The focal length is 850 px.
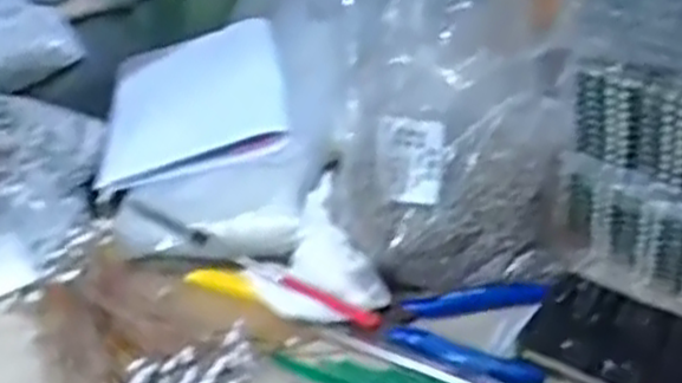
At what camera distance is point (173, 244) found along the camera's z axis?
559mm

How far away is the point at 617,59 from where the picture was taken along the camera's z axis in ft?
1.44

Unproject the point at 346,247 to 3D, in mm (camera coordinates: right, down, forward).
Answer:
(4, 34, 519)

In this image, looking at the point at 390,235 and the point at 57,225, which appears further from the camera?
the point at 57,225

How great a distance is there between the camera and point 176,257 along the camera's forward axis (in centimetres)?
56.3

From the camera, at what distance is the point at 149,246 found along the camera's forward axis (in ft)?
1.85

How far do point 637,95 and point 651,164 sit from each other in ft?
0.15

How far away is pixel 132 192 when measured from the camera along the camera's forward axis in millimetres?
627

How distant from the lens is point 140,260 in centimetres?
57.0

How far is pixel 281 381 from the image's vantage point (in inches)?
19.02

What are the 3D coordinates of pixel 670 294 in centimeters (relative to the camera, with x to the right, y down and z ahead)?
(19.5, 6.1, 50.6)

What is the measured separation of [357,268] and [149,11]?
62.4cm

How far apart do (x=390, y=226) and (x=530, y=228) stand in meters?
0.09

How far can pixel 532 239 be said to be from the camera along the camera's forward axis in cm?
53.1

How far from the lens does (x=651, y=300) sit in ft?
1.69

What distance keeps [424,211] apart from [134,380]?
0.19m

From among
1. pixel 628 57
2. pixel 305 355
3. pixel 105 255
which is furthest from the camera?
pixel 105 255

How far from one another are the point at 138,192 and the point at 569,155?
1.016ft

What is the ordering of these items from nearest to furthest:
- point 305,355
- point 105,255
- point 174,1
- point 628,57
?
point 628,57
point 305,355
point 105,255
point 174,1

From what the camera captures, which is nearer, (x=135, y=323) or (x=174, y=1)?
(x=135, y=323)

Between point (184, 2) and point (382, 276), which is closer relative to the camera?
point (382, 276)

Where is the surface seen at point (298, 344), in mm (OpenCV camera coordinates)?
(-25, 90, 504)
